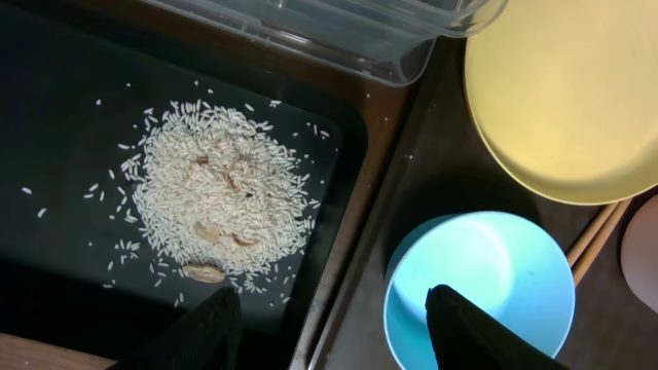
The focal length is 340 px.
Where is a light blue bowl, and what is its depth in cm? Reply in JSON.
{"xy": [483, 252], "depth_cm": 24.2}
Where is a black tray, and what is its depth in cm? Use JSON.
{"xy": [67, 68], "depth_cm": 20.8}
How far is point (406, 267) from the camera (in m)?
0.24
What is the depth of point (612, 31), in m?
0.23
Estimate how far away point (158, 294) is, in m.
0.23
